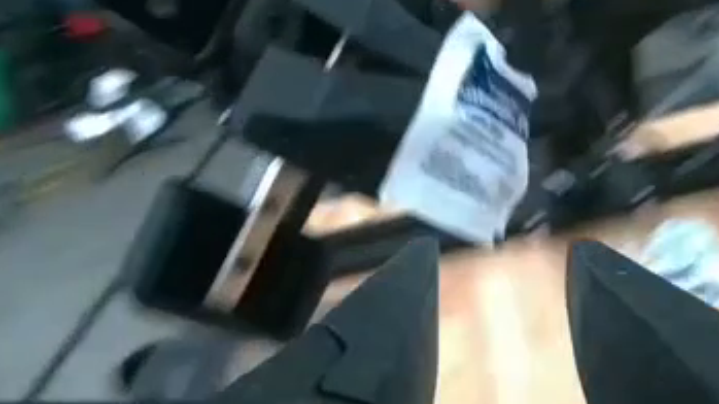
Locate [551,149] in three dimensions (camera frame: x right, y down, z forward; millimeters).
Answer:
(192, -52, 649)

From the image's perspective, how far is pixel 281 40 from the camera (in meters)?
0.200

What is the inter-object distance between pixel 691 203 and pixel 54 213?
3.894 meters

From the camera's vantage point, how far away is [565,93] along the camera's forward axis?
0.601 m

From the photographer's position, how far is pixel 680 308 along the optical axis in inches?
2.99

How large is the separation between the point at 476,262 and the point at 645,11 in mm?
1566

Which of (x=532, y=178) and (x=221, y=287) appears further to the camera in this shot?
(x=532, y=178)

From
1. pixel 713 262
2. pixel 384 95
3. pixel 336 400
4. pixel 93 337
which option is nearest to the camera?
pixel 336 400

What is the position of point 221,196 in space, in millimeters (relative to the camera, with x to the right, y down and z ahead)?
(-44, -2, 224)

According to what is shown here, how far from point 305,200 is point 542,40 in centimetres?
42.6

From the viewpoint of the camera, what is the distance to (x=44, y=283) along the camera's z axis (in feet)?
10.256

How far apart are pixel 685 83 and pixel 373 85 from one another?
96.56 inches

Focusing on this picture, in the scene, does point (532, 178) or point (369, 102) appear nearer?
point (369, 102)

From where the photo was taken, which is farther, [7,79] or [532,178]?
[7,79]

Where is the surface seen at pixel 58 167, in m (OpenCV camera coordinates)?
(-1.925, -0.230, 4.575)

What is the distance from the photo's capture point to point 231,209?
0.739ft

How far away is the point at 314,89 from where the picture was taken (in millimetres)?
182

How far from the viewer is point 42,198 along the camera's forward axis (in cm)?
426.4

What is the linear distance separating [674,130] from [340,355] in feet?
2.476

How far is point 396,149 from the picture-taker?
0.168 m

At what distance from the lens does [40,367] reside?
2503 millimetres

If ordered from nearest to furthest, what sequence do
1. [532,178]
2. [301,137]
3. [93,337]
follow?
[301,137], [532,178], [93,337]

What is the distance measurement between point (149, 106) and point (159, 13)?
421.7 cm
